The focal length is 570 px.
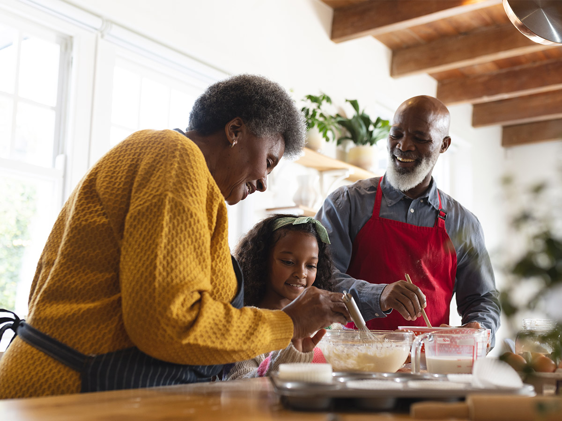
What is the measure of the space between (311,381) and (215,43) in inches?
107

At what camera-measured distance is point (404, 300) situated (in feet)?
5.20

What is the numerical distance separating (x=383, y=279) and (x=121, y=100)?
165cm

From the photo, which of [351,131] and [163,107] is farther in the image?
[351,131]

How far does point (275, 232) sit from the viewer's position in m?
2.09

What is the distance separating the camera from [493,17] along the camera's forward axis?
13.9ft

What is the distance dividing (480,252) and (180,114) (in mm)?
1866

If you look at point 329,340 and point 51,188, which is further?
point 51,188

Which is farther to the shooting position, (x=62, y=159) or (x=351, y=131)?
(x=351, y=131)

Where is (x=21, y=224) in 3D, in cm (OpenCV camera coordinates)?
(-113, 6, 248)

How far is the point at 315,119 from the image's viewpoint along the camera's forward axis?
3.55 m

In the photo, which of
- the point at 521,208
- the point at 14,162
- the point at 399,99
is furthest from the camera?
the point at 399,99

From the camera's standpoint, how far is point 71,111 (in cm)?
254

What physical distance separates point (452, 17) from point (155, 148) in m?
3.84

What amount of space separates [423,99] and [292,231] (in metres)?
0.79

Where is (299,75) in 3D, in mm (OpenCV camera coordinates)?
(126, -899, 3770)

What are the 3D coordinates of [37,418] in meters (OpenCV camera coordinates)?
(-0.29, 0.24, 0.67)

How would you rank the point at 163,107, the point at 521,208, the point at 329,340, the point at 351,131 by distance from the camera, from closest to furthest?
the point at 521,208, the point at 329,340, the point at 163,107, the point at 351,131

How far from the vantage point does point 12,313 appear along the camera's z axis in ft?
3.84

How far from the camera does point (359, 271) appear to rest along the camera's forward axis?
2186 mm

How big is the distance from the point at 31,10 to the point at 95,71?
1.19ft

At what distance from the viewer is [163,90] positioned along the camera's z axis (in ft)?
10.2

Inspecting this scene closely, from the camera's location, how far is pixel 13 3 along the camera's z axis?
7.68ft
